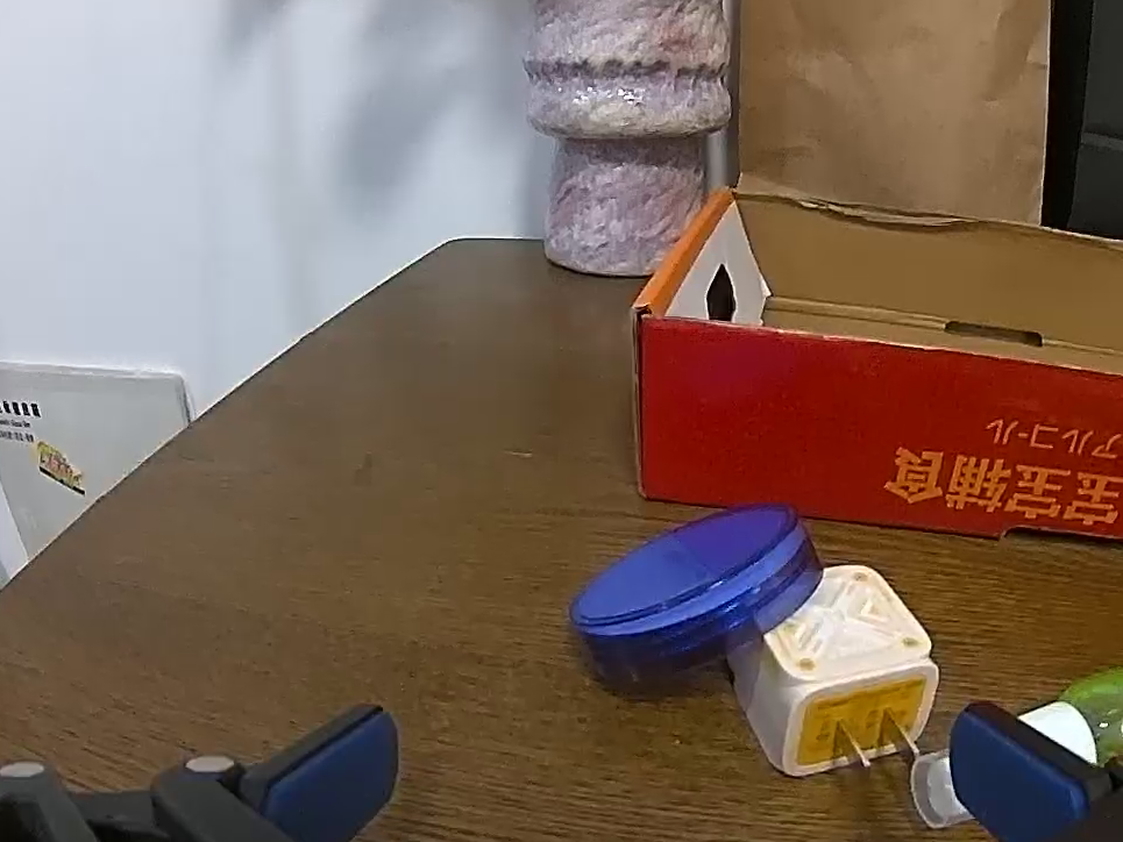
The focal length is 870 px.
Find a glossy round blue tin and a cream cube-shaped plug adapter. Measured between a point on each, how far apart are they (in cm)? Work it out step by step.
Glossy round blue tin: at (694, 594), depth ≈ 20.5 cm
Cream cube-shaped plug adapter: at (839, 676), depth ≈ 19.1 cm
Offset in the image plane ≈ 3.7 cm
Depth offset = 20.5 - 19.1 = 1.4 cm
Straight-line distance = sqrt(offset in the image plane^2 + depth offset^2) = sqrt(3.7^2 + 1.4^2) = 4.0 cm
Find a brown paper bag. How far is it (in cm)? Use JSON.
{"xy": [891, 59], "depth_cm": 48.7}
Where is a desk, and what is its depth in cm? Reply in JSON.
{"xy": [333, 559], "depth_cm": 27.7}
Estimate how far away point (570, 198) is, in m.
0.53
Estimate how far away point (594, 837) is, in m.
0.19
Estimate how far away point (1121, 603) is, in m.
0.27
